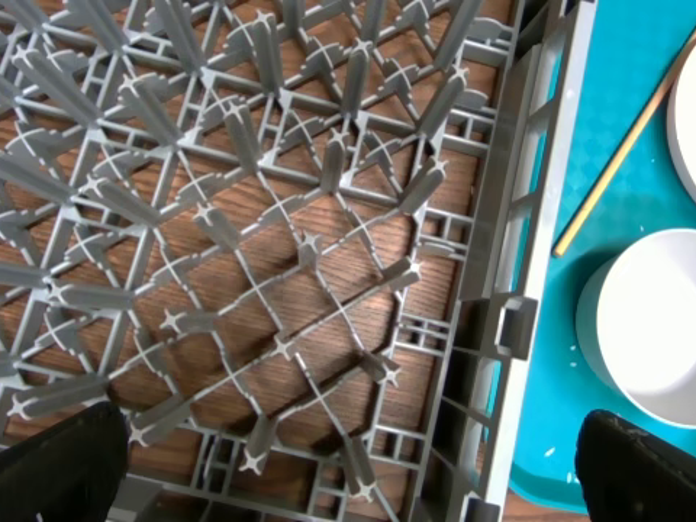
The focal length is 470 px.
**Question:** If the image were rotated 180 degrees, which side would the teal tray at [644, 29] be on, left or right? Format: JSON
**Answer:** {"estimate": "left"}

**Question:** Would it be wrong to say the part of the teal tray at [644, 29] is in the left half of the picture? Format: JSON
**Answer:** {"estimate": "yes"}

